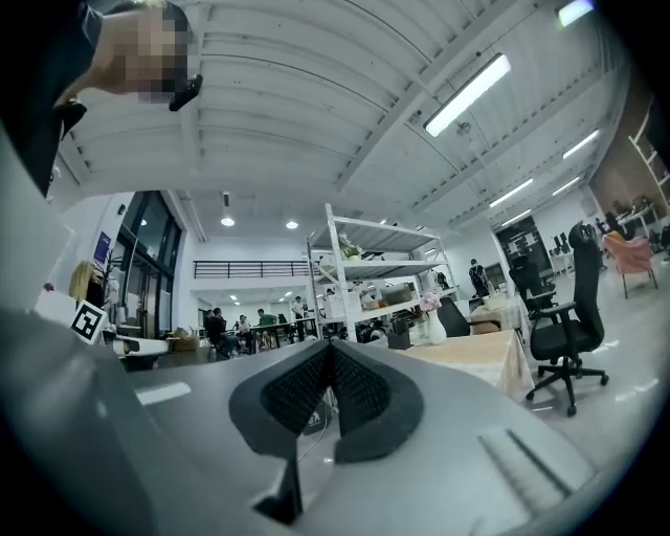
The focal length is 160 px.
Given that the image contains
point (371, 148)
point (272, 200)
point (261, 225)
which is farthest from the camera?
point (261, 225)

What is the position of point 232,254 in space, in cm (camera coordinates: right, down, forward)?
(-422.0, -30.7, 623.8)

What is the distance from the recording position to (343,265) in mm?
1224

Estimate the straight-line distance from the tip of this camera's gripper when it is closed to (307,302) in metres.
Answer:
7.382

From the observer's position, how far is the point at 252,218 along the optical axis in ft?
17.590

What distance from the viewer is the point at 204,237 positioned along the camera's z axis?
18.839 feet

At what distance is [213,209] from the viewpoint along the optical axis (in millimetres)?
4576

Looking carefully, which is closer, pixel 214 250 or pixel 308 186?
pixel 308 186

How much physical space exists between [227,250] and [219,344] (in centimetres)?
433.1

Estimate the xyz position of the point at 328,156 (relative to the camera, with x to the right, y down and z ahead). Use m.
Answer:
(-0.027, -1.372, 1.836)

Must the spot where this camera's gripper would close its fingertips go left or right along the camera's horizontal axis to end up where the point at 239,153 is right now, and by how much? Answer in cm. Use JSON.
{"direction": "left", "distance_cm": 107.0}

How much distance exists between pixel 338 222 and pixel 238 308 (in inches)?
260.69

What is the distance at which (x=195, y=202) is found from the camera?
13.231ft

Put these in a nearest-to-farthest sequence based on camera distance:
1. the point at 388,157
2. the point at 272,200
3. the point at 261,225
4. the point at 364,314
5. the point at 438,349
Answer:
1. the point at 438,349
2. the point at 364,314
3. the point at 388,157
4. the point at 272,200
5. the point at 261,225

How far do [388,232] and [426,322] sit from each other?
5.080 ft

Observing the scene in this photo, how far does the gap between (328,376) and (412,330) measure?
89.54 inches

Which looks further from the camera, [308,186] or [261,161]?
[308,186]

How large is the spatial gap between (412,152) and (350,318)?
2371 mm

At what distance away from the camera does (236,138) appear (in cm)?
132.6

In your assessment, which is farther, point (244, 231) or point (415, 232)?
point (244, 231)

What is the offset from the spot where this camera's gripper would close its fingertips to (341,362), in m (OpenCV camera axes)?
(0.015, 0.013, -0.013)

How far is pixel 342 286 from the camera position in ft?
3.772

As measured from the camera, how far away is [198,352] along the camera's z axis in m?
3.567

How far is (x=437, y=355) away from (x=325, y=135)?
7.251 ft

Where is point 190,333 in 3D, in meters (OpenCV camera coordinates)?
(-4.853, 2.477, 4.127)

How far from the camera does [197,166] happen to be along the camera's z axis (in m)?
1.367

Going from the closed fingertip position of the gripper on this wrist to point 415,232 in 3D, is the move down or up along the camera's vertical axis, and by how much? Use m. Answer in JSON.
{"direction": "up", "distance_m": 0.440}
